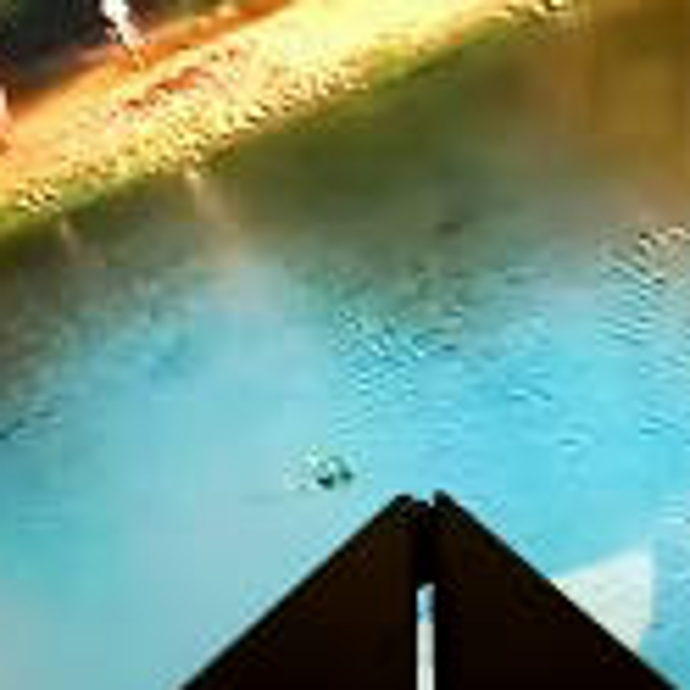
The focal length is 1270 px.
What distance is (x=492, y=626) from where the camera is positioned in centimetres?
12.3

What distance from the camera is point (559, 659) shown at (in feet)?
0.380

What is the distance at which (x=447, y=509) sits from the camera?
15.9cm

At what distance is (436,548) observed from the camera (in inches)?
5.70

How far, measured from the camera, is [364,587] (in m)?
0.132

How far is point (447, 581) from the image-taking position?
0.137 metres

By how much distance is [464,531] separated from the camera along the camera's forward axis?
15.0 cm

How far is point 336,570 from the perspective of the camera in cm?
13.7

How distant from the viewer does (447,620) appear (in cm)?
13.6
